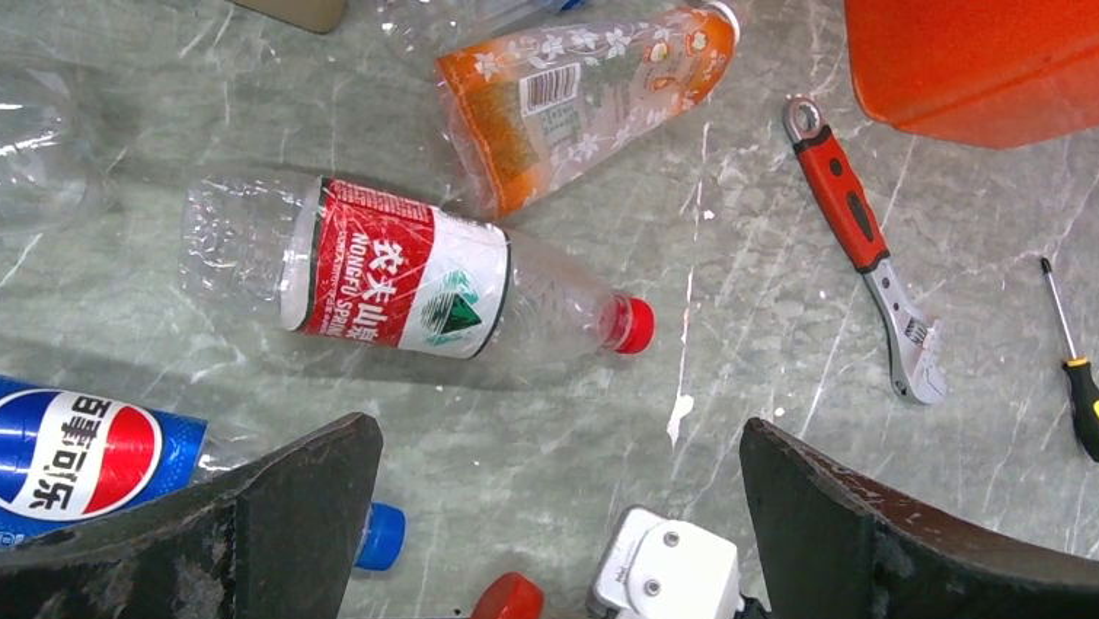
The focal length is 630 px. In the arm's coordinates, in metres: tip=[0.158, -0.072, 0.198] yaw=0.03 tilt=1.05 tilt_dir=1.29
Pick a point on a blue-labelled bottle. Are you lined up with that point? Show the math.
Blue-labelled bottle: pixel (77, 455)
Going straight down, the gripper lands at: (392, 415)
Error right in the picture ~ -0.117 m
Error up in the picture ~ -0.013 m
Picture right, in the arm's axes = (cos(yaw), sin(yaw)) = (cos(0.03), sin(0.03)) = (1.000, 0.030)
Picture up, in the arm's axes = (-sin(yaw), cos(yaw)) = (-0.030, 1.000)
Move = error right * picture right + error up * picture up = -0.117 * (1.000, 0.030) + (-0.013) * (-0.030, 1.000) = (-0.117, -0.017) m
Target = tip + move = (0.158, -0.072) + (-0.117, -0.017) = (0.041, -0.089) m
Distance to move = sqrt((-0.117)**2 + (-0.017)**2) = 0.118 m
Lined up (within 0.02 m)? 0.118 >= 0.02, so no
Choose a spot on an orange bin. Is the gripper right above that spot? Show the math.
Orange bin: pixel (1008, 73)
Going straight down, the gripper lands at: (392, 415)
Error right in the picture ~ 0.357 m
Error up in the picture ~ 0.221 m
Picture right, in the arm's axes = (cos(yaw), sin(yaw)) = (cos(0.03), sin(0.03)) = (1.000, 0.030)
Picture up, in the arm's axes = (-sin(yaw), cos(yaw)) = (-0.030, 1.000)
Move = error right * picture right + error up * picture up = 0.357 * (1.000, 0.030) + 0.221 * (-0.030, 1.000) = (0.350, 0.232) m
Target = tip + move = (0.158, -0.072) + (0.350, 0.232) = (0.508, 0.160) m
Distance to move = sqrt(0.350**2 + 0.232**2) = 0.420 m
Lined up (within 0.02 m)? 0.420 >= 0.02, so no
